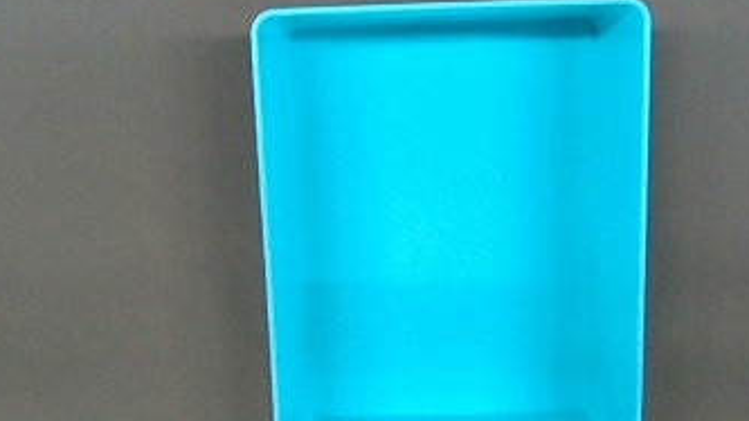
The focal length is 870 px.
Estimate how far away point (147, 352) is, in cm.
66.5
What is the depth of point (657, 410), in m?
0.660
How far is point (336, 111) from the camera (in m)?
0.628
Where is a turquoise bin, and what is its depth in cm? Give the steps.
Position in the image: (453, 147)
Edge pixels: (266, 250), (643, 242)
Size in pixels = √((643 - 266)² + (250 - 242)²) = 377 px
Physical size ≈ 24.6 cm
Distance = focal length · physical size / size in pixels = 870 · 24.6 / 377 = 56.8 cm
